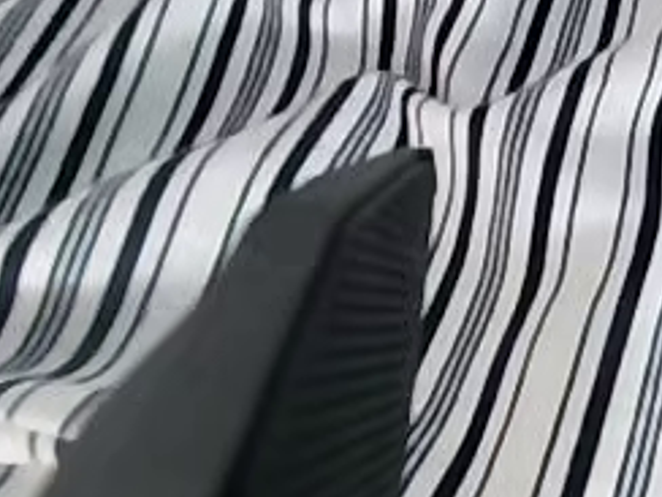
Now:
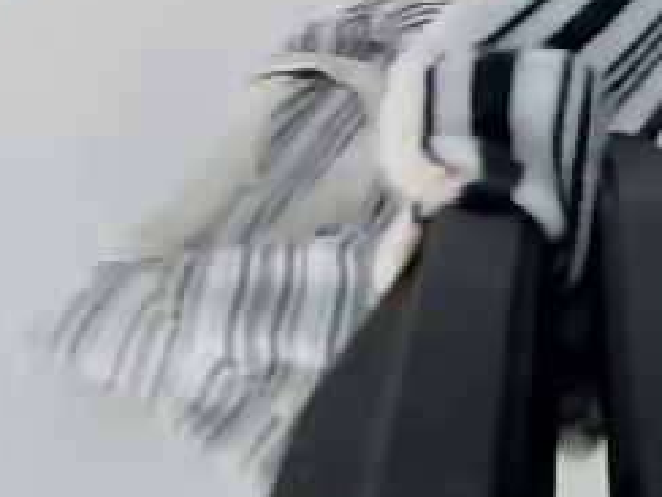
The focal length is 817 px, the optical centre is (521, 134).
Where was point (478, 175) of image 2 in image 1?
moved
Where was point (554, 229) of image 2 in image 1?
moved
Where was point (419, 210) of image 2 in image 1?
moved
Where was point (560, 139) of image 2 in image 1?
moved
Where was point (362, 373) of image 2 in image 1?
on the gripper
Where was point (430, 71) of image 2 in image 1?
moved
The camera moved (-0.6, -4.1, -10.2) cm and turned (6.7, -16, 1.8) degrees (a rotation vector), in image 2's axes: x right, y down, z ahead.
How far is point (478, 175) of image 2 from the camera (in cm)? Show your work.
In image 1: it moved, so can't triangulate
Depth by eye ≈ 7.8 cm
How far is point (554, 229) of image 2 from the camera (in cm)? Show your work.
In image 1: it moved, so can't triangulate
Depth by eye ≈ 7.7 cm
